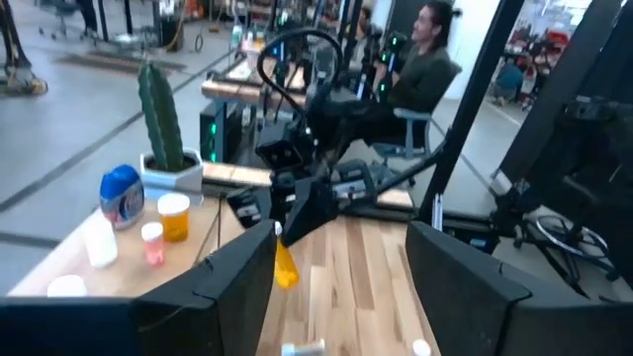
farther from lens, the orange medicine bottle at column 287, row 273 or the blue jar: the blue jar
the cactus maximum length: 0.231 m
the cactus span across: 0.062 m
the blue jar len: 0.101 m
